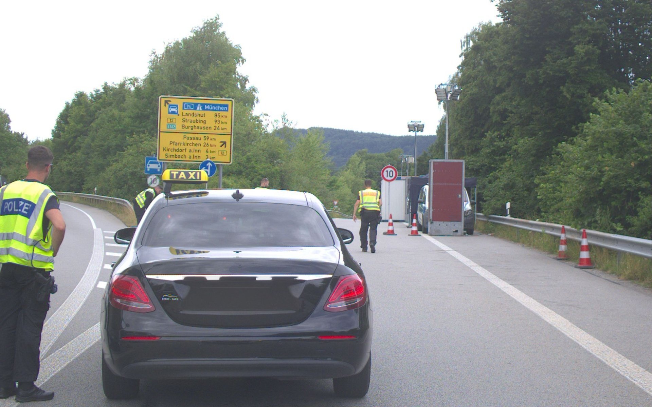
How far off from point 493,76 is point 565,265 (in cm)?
3679

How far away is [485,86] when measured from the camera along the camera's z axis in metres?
60.0

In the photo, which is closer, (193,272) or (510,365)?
(193,272)

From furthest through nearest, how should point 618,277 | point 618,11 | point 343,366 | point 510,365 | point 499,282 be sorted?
point 618,11, point 618,277, point 499,282, point 510,365, point 343,366

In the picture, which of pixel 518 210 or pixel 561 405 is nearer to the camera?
pixel 561 405

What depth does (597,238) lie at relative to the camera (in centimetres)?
2340

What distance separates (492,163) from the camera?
58496 mm

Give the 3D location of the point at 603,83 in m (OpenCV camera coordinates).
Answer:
(9.66, -4.00, 40.25)

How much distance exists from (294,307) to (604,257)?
17.6 m

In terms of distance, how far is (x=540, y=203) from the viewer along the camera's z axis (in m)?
43.7

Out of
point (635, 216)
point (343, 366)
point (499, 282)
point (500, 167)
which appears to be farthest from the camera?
point (500, 167)

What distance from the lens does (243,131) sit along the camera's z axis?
6174 cm

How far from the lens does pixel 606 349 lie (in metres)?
11.1

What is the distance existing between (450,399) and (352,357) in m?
1.53

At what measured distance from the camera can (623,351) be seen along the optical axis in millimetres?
11005

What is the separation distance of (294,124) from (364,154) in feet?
97.7

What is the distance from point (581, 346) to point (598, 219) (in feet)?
47.0

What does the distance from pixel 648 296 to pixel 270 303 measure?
11.1 metres

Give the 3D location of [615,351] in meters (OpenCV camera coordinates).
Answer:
(2.75, 1.43, 10.99)

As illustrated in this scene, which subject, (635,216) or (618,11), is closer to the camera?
(635,216)

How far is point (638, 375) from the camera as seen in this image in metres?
9.56

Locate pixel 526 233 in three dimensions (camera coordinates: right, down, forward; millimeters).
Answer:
(6746, 1112, 38641)

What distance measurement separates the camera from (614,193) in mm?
25147
